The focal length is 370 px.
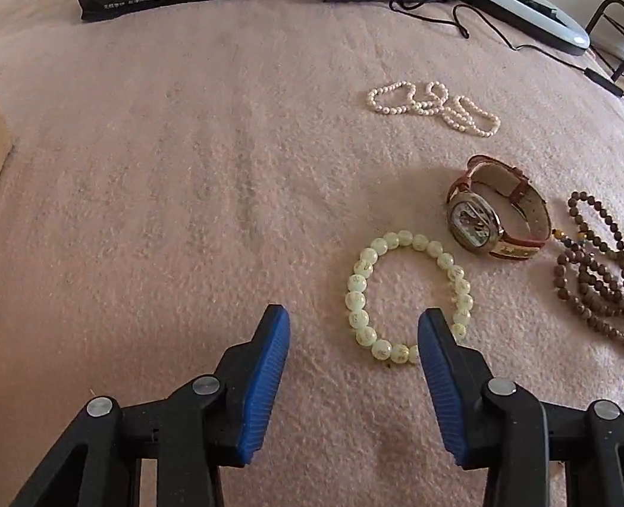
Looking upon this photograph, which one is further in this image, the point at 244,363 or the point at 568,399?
the point at 568,399

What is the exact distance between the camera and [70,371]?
117 mm

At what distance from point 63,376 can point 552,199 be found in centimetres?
28.0

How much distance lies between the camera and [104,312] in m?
0.131

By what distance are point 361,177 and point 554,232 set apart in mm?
118

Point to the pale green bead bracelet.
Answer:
(408, 299)

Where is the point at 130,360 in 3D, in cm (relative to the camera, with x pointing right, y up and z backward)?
(-7.0, -4.1, -12.4)

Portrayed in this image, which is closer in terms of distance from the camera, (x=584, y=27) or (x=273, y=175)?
(x=273, y=175)

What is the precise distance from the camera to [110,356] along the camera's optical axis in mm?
123

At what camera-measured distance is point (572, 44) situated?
0.340m

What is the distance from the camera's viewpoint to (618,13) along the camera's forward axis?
42.01 inches

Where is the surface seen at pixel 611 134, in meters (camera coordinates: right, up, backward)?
(0.302, 0.116, -0.266)

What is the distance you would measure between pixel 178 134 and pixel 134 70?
0.254 ft

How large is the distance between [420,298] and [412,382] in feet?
0.124

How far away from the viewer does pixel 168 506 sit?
0.049 meters

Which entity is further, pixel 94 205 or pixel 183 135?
pixel 183 135

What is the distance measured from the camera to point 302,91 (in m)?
0.208

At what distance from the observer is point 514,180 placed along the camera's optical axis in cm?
18.1
